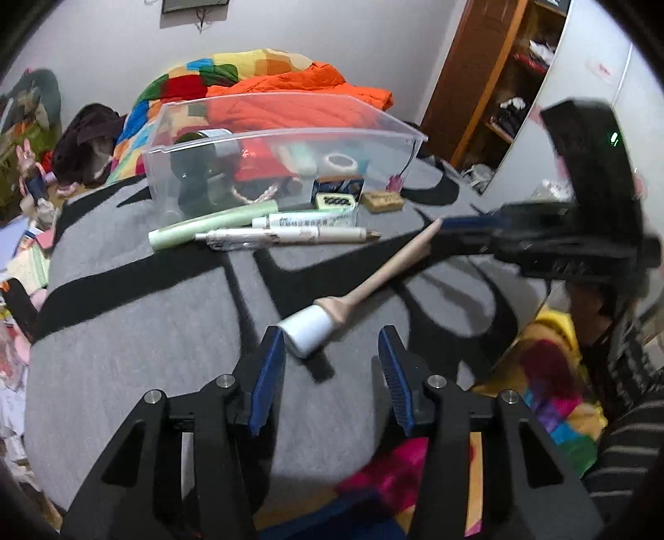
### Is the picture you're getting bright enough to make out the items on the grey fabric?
Yes, the scene is evenly lit and the items on the fabric are easy to make out.

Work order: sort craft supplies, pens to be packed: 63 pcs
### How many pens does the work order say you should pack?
63 pcs

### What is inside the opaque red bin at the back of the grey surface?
The bin is clear plastic, not opaque red; it holds assorted small items.

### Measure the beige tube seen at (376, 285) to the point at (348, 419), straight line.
8.1 cm

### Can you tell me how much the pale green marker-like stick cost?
I can't tell its price from the photo.

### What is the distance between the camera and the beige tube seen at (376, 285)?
15.5 cm

